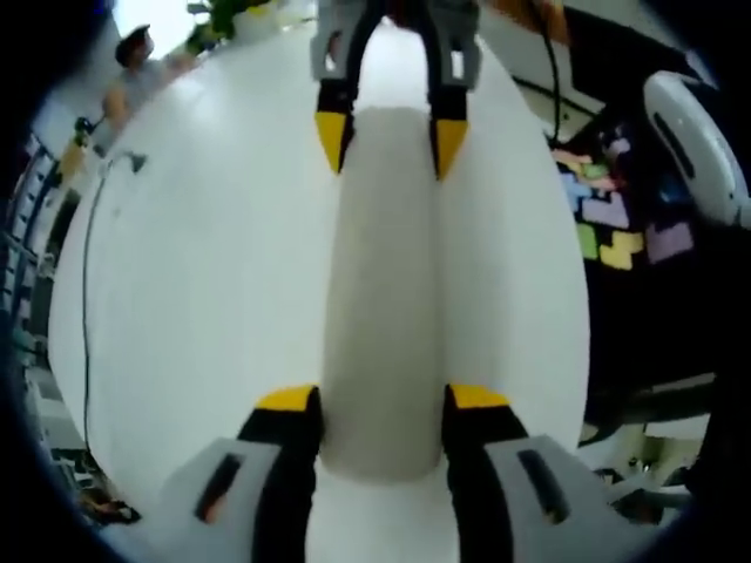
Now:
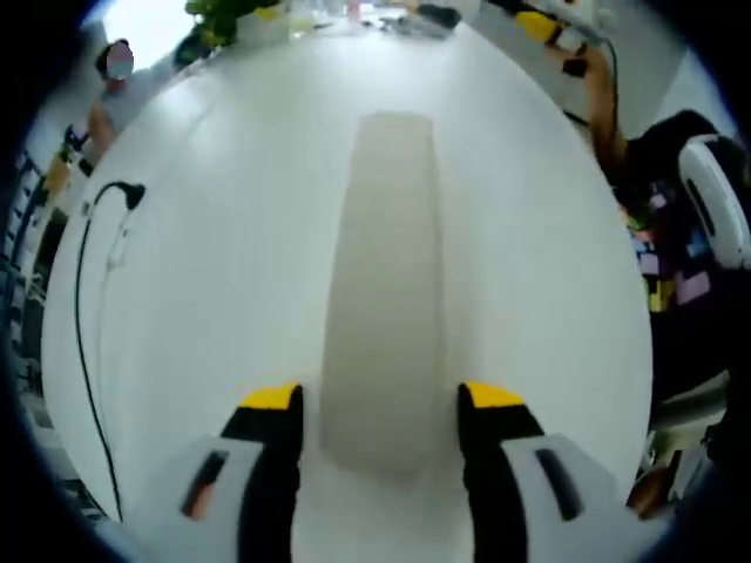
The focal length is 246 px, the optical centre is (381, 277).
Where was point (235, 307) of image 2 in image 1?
[181, 221]
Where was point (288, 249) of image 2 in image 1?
[217, 183]
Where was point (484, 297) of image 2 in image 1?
[327, 202]
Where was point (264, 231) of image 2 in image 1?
[208, 175]
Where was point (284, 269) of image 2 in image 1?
[211, 194]
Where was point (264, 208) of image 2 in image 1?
[213, 161]
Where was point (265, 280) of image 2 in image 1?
[200, 203]
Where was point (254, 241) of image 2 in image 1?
[201, 181]
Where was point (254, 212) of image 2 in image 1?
[206, 165]
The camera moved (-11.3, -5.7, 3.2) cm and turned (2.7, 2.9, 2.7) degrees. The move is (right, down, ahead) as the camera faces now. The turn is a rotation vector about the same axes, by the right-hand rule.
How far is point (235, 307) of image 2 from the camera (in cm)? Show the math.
Same point in image 1: (181, 221)
Lens distortion: too large to triangulate
Estimated depth ≈ 13.8 cm
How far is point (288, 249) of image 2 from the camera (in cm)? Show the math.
Same point in image 1: (217, 183)
Lens distortion: too large to triangulate
Estimated depth ≈ 15.3 cm
